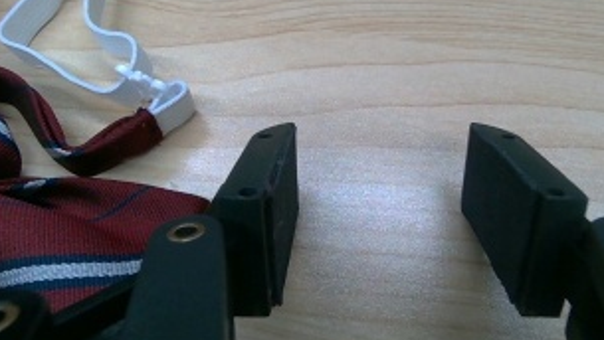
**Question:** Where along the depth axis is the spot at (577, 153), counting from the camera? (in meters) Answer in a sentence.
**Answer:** From the viewpoint of this photo, the spot at (577, 153) is 0.112 m away.

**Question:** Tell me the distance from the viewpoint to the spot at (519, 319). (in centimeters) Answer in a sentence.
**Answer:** The z-distance from the camera to the spot at (519, 319) is 9.6 cm.

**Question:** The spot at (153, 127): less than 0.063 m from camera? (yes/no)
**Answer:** No

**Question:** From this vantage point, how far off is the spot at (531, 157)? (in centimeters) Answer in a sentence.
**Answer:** Measured from the camera, the spot at (531, 157) is 7.6 cm away.

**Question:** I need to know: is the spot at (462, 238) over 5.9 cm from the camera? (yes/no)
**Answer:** Yes

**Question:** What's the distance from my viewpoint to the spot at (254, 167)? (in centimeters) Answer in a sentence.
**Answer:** The camera is separated from the spot at (254, 167) by 7.9 cm.

